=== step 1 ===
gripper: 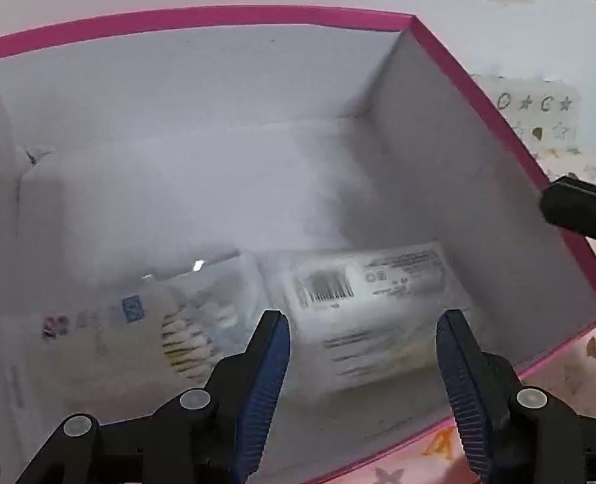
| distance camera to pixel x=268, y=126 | 12.2 in. |
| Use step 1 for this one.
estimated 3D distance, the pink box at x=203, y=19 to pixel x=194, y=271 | 5.8 in. |
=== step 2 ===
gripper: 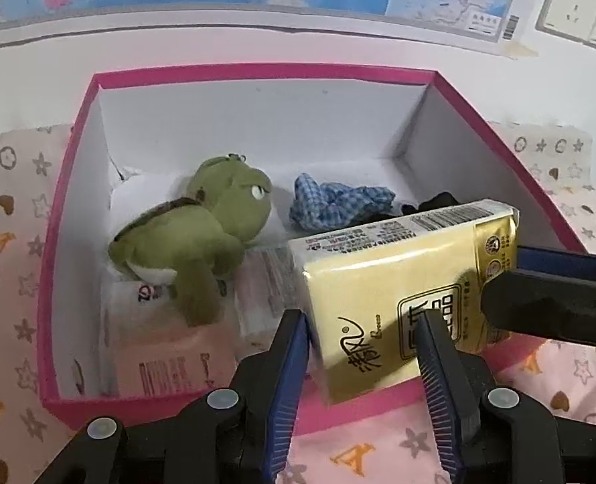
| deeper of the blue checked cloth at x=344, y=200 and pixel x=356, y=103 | Pixel x=356, y=103. |
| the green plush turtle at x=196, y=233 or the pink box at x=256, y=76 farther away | The pink box. |
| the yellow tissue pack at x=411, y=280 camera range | 4.5 in. |
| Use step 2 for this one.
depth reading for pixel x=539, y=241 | 9.5 in. |
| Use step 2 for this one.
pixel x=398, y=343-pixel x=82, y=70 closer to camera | Pixel x=398, y=343. |
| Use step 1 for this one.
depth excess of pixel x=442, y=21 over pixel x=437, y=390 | 2.9 in. |
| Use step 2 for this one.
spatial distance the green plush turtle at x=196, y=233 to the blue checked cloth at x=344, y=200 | 4.3 in. |
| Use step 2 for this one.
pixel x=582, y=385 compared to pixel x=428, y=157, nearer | Pixel x=582, y=385. |
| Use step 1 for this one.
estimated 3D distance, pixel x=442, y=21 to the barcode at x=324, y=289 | 9.7 in. |
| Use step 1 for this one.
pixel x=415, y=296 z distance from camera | 9.9 in. |
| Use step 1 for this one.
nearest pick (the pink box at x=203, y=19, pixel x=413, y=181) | The pink box at x=203, y=19. |
